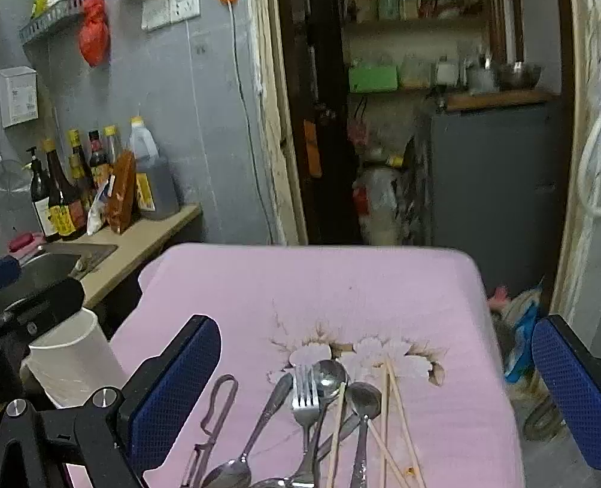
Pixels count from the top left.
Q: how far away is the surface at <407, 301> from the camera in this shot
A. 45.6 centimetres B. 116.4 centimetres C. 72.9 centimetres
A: A
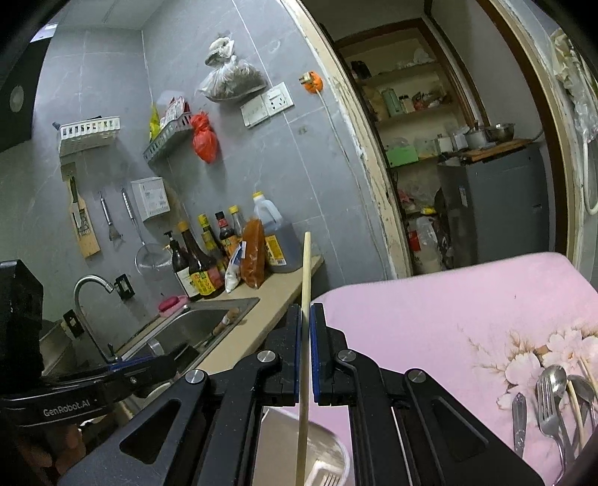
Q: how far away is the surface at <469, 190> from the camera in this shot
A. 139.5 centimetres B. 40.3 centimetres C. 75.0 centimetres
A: C
